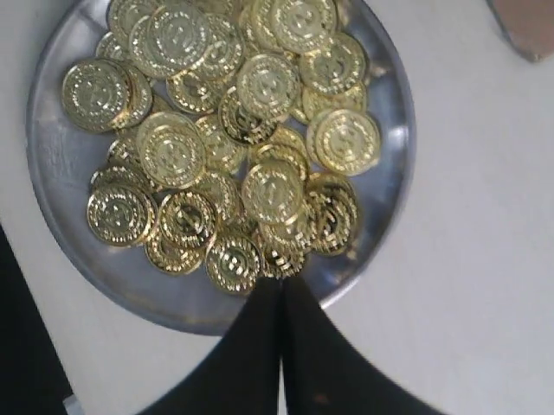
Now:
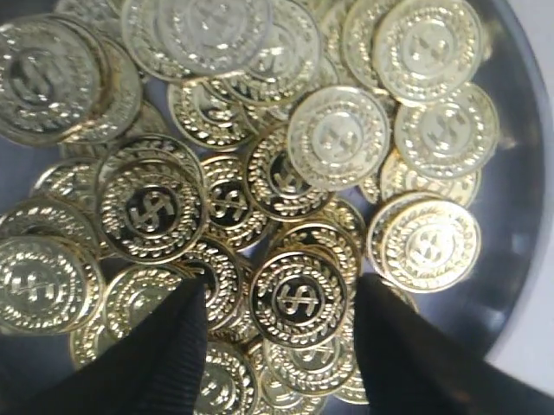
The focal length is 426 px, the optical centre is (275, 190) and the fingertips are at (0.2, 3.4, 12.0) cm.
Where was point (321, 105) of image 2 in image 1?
[252, 68]
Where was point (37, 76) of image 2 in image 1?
[94, 92]
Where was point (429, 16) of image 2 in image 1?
[297, 1]
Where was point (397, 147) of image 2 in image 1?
[305, 82]
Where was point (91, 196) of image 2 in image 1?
[138, 157]
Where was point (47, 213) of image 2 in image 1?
[116, 170]
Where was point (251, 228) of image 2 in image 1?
[234, 156]
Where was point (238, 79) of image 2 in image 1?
[201, 66]
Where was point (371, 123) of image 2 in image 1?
[284, 72]
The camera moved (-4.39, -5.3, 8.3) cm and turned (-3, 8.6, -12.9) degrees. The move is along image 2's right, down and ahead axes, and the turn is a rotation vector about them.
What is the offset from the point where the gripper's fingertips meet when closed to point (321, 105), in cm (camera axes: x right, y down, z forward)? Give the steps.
In image 1: (252, 68)
Lens distortion: small
Corrected for the turn = (252, 68) rotated by (3, -8.6, 12.9) degrees = (218, 32)
Disparity in x = 218 - 321 = -103 px
Pixels from centre = 218 - 275 = -57 px
Depth = (focal length * move right - pixels from centre * move ahead) / disparity = (426 * (-4.39) - (-57) * 8.3) / (-103) = (-1870.14 - (-473.1)) / (-103) = -1397.04 / (-103) = 13.6 cm
Right of the camera = (x - centre x) * depth / focal length = (321 - 275) * 13.6 / 426 = 1.5 cm
Down from the camera = (y - centre y) * depth / focal length = (105 - 190) * 13.6 / 426 = -2.7 cm
Offset = (right, down, depth) - fingertips = (1.5, -2.7, 13.6) - (0.2, 3.4, 12.0) = (1.3, -6.1, 1.6) cm
Would closing now pinch that exact spot? no
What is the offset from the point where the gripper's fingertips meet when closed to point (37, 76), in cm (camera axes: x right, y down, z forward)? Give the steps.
In image 1: (94, 92)
Lens distortion: small
Corrected for the turn = (94, 92) rotated by (3, -8.6, 12.9) degrees = (42, 10)
Disparity in y = 10 - 76 = -66 px
Pixels from centre = 10 - 190 = -180 px
Depth = (focal length * move down - pixels from centre * move ahead) / disparity = (426 * (-5.3) - (-180) * 8.3) / (-66) = (-2257.8 - (-1494)) / (-66) = -763.8 / (-66) = 11.6 cm
Right of the camera = (x - centre x) * depth / focal length = (37 - 275) * 11.6 / 426 = -6.5 cm
Down from the camera = (y - centre y) * depth / focal length = (76 - 190) * 11.6 / 426 = -3.1 cm
Offset = (right, down, depth) - fingertips = (-6.5, -3.1, 11.6) - (0.2, 3.4, 12.0) = (-6.7, -6.5, -0.4) cm
Would closing now pinch that exact spot? no
